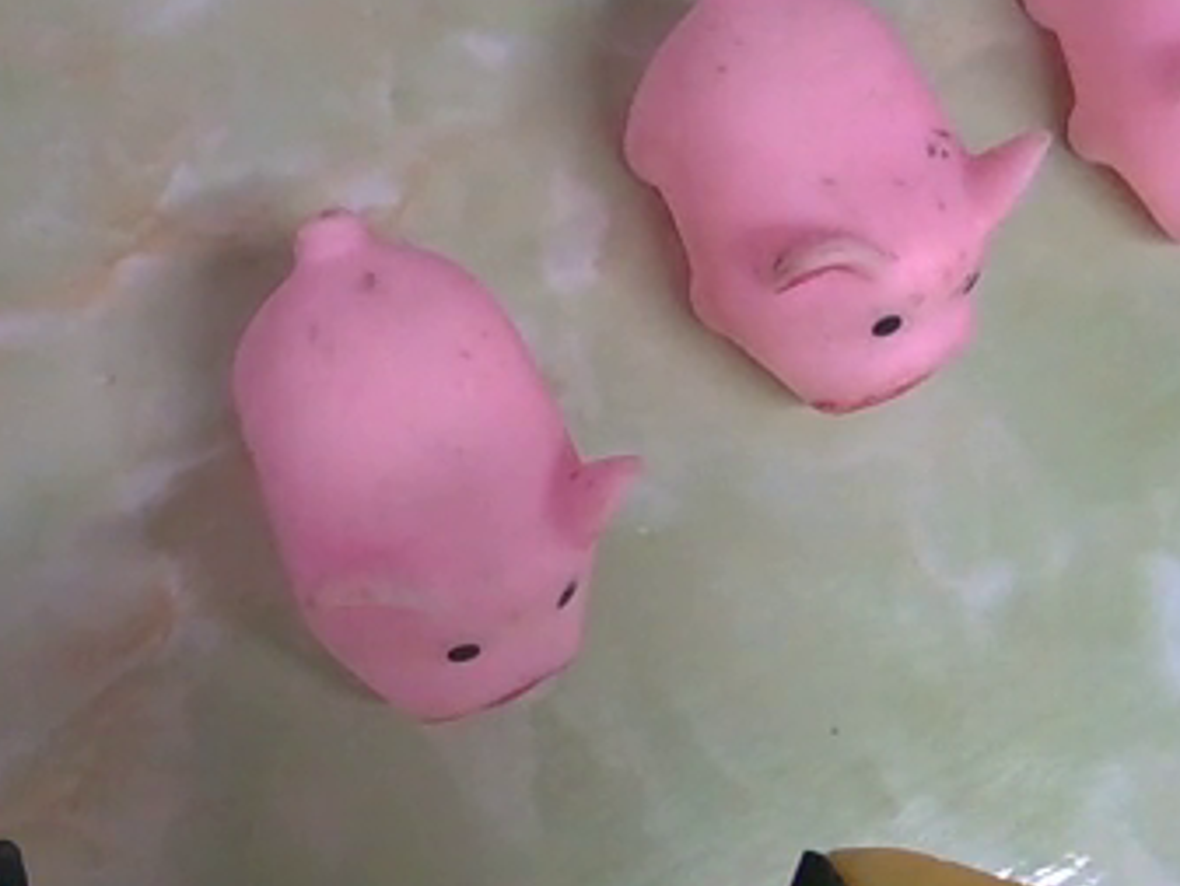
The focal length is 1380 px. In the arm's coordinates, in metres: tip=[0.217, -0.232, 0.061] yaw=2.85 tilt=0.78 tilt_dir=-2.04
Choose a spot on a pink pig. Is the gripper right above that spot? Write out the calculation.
Pink pig: pixel (432, 495)
Spot straight below the gripper: (333, 802)
Error right in the image: about 0.005 m
Error up in the image: about 0.028 m
Image right, in the arm's axes = (cos(yaw), sin(yaw)) = (cos(2.85), sin(2.85)) = (-0.958, 0.287)
Image up, in the arm's axes = (-sin(yaw), cos(yaw)) = (-0.287, -0.958)
Move = error right * image right + error up * image up = 0.005 * (-0.958, 0.287) + 0.028 * (-0.287, -0.958) = (-0.013, -0.025) m
New position = tip + move = (0.217, -0.232) + (-0.013, -0.025) = (0.204, -0.257) m
Length of the move = sqrt((-0.013)^2 + (-0.025)^2) = 0.028 m
Lined up (within 0.02 m)? 0.028 >= 0.02, so no
